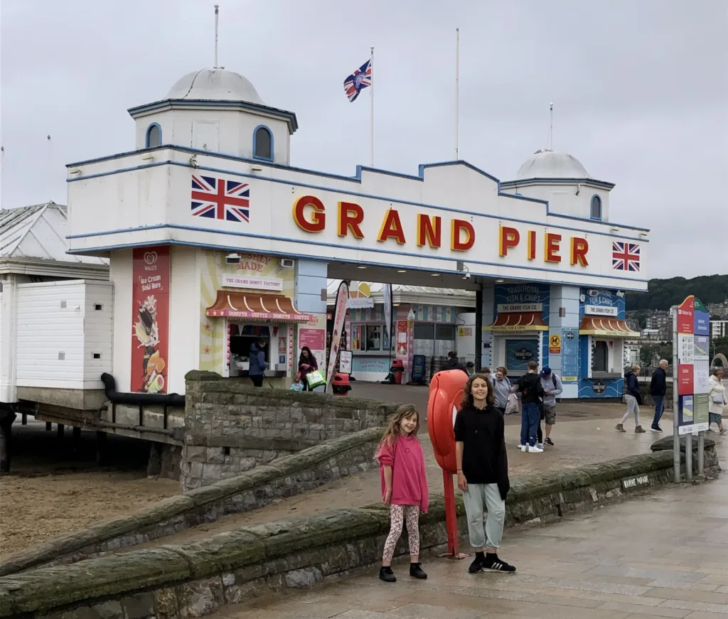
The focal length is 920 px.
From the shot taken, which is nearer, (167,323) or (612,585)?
(612,585)

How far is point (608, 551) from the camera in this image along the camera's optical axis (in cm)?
886

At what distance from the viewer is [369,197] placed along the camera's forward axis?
23844mm

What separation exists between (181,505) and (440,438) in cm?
655

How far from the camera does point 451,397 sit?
28.5ft

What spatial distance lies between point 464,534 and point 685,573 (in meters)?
2.42

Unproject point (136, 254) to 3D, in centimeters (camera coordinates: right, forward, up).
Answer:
(-529, 2150, 129)

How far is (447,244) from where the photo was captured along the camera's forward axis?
85.1ft

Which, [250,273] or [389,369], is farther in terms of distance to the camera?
[389,369]

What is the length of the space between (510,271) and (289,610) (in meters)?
21.9

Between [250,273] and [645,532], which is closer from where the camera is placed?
[645,532]

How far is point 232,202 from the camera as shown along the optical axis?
2102 cm

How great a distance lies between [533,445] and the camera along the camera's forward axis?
1762cm

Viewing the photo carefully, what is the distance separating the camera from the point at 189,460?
19.8 m

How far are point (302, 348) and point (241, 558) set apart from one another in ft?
49.7

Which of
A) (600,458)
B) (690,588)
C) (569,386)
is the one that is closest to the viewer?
(690,588)

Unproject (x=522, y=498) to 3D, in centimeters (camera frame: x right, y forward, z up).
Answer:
(179, 1041, -214)

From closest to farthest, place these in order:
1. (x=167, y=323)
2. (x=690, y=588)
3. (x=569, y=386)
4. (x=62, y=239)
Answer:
(x=690, y=588) → (x=167, y=323) → (x=62, y=239) → (x=569, y=386)

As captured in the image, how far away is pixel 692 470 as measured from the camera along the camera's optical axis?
1441 cm

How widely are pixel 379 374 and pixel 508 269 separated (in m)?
11.5

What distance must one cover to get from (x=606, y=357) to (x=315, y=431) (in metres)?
15.8

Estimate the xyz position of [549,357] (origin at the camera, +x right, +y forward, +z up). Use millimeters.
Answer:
(6081, 30172, -1558)

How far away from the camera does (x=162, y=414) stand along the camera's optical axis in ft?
67.9
